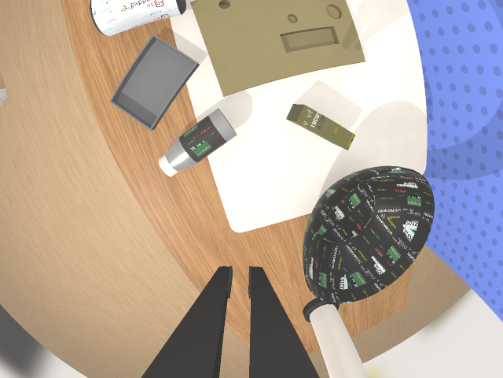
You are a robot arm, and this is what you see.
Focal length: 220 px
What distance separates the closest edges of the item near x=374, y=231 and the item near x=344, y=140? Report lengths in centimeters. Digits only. 3.1
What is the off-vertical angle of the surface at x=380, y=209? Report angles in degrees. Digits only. 36
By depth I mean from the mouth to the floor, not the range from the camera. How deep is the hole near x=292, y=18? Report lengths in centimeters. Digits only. 0.8
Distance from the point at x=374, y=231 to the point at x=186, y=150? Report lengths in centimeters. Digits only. 35.7
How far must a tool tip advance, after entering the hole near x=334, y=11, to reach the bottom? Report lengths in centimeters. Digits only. 0.8
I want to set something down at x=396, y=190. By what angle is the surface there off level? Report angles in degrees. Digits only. 60
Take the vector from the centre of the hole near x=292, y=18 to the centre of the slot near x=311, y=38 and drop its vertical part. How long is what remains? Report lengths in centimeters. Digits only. 3.7
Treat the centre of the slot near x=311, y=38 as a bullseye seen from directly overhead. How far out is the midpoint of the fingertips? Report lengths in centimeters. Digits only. 20.8
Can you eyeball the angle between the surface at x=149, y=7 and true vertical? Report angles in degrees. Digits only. 35
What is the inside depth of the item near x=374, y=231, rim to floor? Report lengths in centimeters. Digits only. 10.7
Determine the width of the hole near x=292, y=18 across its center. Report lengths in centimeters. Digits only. 1.4
